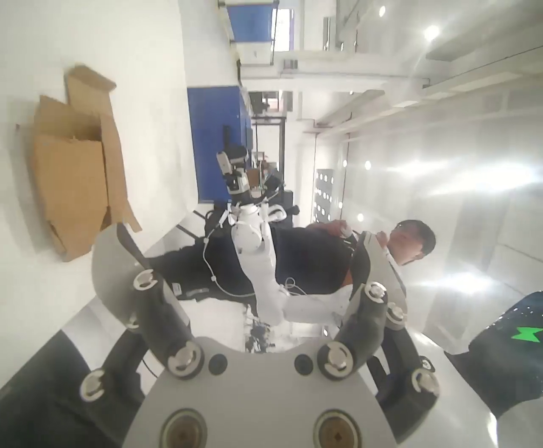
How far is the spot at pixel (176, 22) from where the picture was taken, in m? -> about 0.508 meters
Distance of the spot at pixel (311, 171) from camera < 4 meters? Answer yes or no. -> no
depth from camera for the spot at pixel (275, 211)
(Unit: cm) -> about 356.1 centimeters
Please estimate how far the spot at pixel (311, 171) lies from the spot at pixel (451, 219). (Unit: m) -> about 4.433 meters
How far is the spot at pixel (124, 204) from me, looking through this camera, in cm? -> about 30.5 centimeters
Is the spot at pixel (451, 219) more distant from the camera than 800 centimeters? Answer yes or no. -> no
